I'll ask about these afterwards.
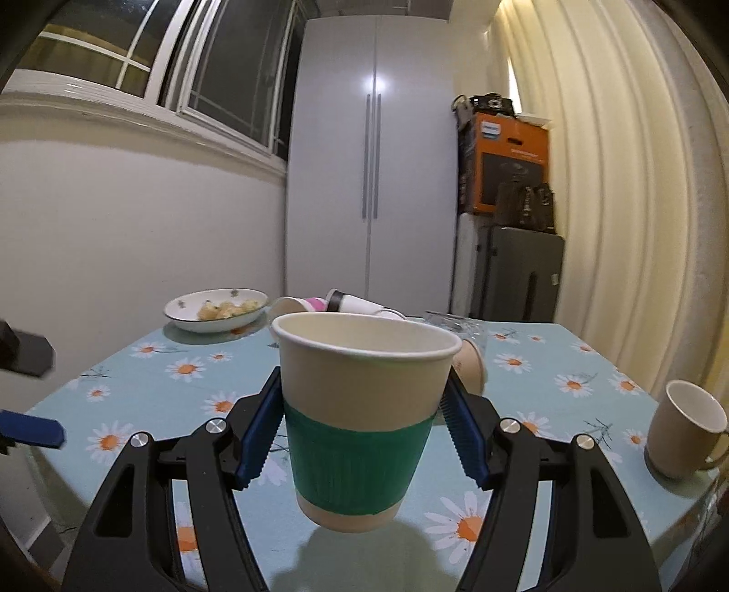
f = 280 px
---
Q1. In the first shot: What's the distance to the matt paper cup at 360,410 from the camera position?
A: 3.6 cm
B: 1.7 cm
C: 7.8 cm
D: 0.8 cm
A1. C: 7.8 cm

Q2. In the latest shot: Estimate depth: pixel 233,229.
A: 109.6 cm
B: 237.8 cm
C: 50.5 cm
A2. A: 109.6 cm

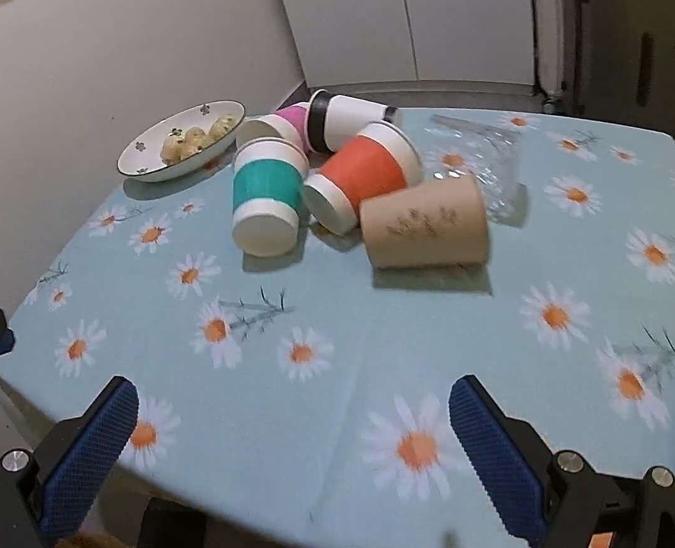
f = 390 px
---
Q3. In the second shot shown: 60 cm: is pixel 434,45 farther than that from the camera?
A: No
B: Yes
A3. B: Yes

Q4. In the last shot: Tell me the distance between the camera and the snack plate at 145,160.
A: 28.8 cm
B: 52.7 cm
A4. B: 52.7 cm

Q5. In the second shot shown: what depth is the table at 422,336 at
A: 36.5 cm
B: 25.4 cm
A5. B: 25.4 cm

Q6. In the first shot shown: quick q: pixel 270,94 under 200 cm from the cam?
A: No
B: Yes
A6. B: Yes

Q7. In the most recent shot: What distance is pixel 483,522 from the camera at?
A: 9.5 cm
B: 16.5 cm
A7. B: 16.5 cm

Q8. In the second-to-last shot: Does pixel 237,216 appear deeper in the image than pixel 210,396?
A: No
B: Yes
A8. B: Yes

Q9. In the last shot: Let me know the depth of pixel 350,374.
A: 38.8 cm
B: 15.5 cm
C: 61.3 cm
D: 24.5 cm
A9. D: 24.5 cm

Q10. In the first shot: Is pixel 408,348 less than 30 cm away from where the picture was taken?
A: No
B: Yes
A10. B: Yes

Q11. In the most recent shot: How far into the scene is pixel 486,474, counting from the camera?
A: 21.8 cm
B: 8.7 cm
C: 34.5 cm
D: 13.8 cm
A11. B: 8.7 cm

